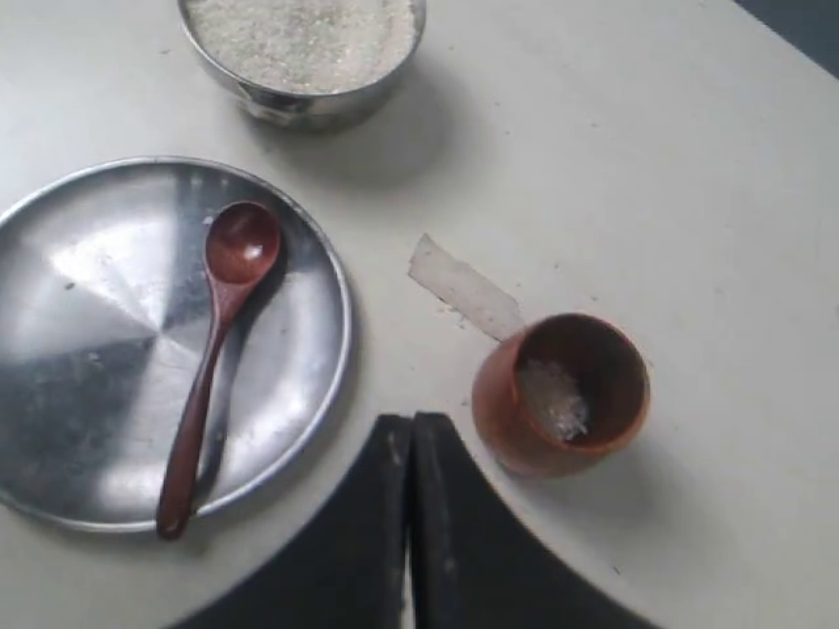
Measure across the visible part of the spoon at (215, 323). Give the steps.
Actual size ≈ 15.9 cm
Edges: (161, 489), (256, 203)
Size in the image = sqrt((256 - 161)^2 + (489 - 203)^2) = 301 px
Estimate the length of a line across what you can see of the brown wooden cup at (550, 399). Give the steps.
Actual size ≈ 8.6 cm
Edges: (479, 435), (640, 355)
Size in the image = sqrt((640 - 479)^2 + (435 - 355)^2) = 180 px
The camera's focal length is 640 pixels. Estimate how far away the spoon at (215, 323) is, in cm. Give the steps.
Depth = focal length * actual size / size in the image = 640 * 15.9 / 301 = 33.8 cm
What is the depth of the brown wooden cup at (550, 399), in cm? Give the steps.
Depth = focal length * actual size / size in the image = 640 * 8.6 / 180 = 30.6 cm
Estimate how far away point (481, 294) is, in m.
0.384
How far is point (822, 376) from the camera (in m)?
0.401
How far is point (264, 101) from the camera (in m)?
0.348
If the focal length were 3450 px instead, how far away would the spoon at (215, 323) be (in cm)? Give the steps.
Depth = focal length * actual size / size in the image = 3450 * 15.9 / 301 = 182.2 cm
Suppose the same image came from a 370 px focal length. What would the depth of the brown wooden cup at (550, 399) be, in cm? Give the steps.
Depth = focal length * actual size / size in the image = 370 * 8.6 / 180 = 17.7 cm
